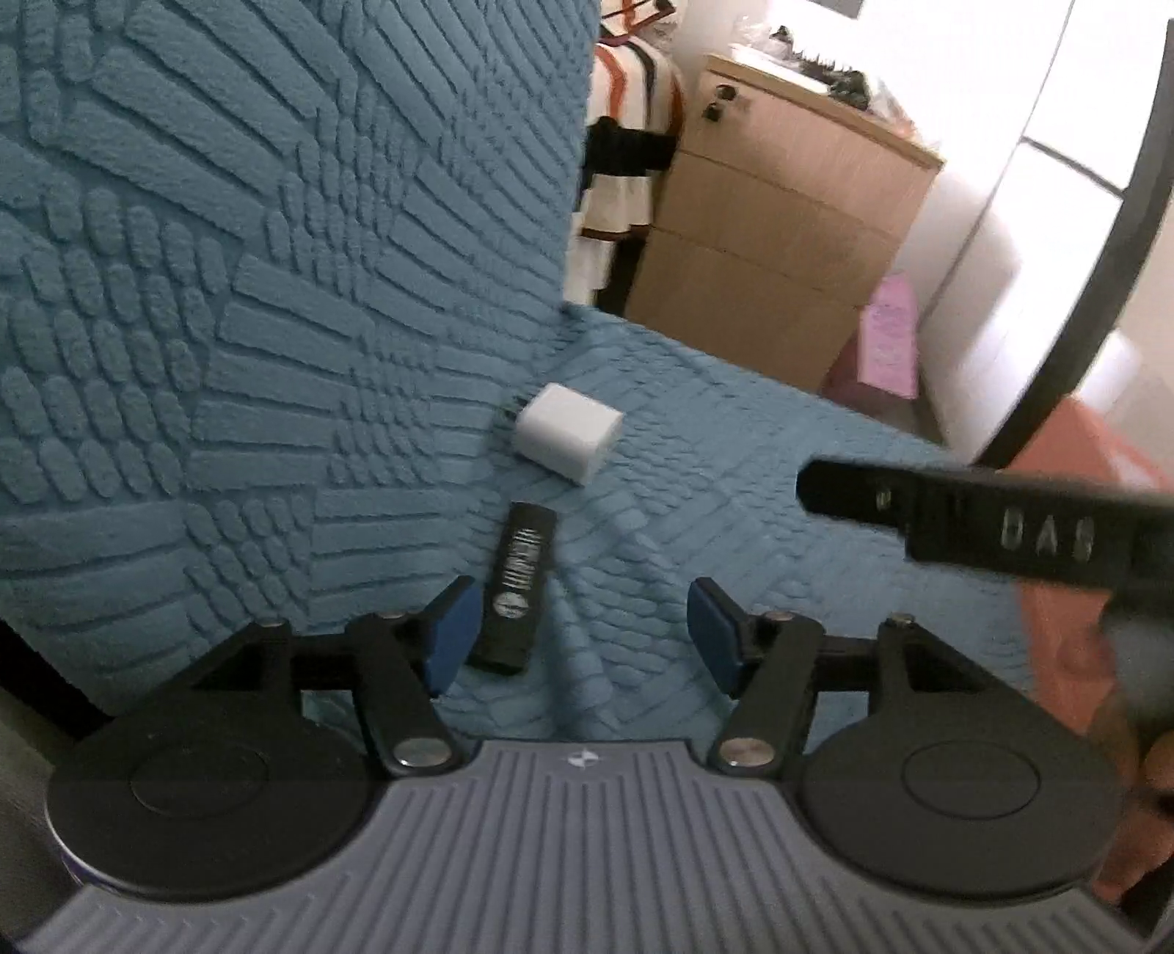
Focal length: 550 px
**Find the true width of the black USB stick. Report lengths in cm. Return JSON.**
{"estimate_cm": 2.5}

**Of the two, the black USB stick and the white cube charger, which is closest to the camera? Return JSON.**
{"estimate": "black USB stick"}

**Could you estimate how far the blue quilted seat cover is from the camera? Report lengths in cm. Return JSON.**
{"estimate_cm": 32.0}

